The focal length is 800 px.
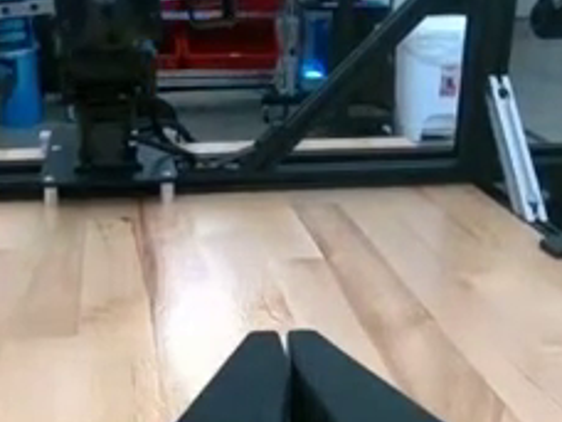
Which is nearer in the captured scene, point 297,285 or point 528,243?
point 297,285

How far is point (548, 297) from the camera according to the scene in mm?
591

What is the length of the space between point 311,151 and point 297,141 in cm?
5.6

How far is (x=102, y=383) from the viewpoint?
45.4 cm

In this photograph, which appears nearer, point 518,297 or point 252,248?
point 518,297

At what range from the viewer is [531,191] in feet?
2.473

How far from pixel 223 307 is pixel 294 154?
29.8 cm

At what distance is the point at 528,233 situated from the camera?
0.714 metres

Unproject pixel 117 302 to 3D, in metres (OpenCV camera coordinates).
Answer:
(-0.115, 0.064, 0.551)

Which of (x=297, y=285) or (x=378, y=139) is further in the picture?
(x=378, y=139)

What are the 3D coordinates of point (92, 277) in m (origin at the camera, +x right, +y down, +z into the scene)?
(-0.142, 0.050, 0.589)

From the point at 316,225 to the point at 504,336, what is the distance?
22.5 cm

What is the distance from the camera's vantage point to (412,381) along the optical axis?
474 millimetres

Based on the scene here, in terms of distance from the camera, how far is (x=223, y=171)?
78.6cm

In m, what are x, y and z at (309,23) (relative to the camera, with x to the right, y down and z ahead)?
(0.125, -0.875, 3.794)

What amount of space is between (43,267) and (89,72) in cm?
19.1

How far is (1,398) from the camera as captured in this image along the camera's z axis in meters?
0.436

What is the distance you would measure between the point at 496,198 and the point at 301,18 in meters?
3.098

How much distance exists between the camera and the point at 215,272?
0.602m

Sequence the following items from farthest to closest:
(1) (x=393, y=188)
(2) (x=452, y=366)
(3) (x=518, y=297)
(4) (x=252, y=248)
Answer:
(1) (x=393, y=188), (4) (x=252, y=248), (3) (x=518, y=297), (2) (x=452, y=366)

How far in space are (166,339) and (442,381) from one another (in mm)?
171

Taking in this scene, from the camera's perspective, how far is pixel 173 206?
2.446 feet

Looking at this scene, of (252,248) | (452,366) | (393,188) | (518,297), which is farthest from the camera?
(393,188)
